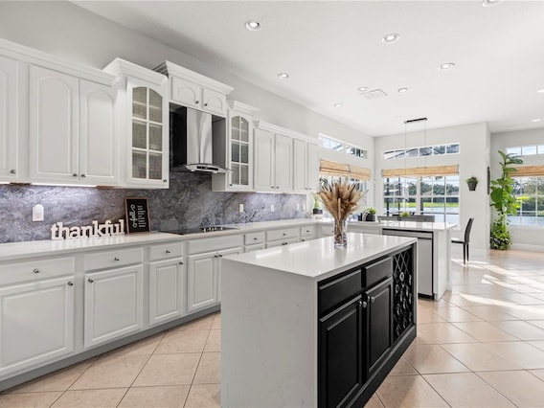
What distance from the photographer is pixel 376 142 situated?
8703 millimetres

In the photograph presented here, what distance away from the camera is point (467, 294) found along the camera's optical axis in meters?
4.11

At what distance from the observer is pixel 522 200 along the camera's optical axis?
7721mm

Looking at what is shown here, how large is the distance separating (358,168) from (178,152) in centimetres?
550

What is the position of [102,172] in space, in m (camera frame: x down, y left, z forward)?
(-0.28, 1.52, 2.73)

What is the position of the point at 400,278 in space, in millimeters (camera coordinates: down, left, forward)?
(620, -1076, 2515)

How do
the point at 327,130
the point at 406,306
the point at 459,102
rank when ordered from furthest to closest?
1. the point at 327,130
2. the point at 459,102
3. the point at 406,306

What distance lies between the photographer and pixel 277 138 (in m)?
4.77

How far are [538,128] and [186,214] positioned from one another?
28.8ft

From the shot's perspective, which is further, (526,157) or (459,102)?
(526,157)

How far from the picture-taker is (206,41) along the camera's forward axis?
3.51 metres

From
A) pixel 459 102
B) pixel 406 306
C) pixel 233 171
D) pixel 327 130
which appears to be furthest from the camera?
pixel 327 130

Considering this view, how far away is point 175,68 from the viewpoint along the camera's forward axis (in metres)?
3.25

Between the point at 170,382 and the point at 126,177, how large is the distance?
1.80m

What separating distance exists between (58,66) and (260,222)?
3.12 metres

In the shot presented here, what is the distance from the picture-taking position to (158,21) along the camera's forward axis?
3119mm

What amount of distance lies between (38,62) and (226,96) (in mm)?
2280

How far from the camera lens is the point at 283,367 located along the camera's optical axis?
1.55 metres

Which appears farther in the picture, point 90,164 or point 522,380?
point 90,164

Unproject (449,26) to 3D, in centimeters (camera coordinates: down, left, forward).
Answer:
(-184, -185, 312)

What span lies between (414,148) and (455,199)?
1681 millimetres

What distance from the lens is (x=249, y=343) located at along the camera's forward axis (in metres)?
1.68

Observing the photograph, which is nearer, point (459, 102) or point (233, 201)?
point (233, 201)
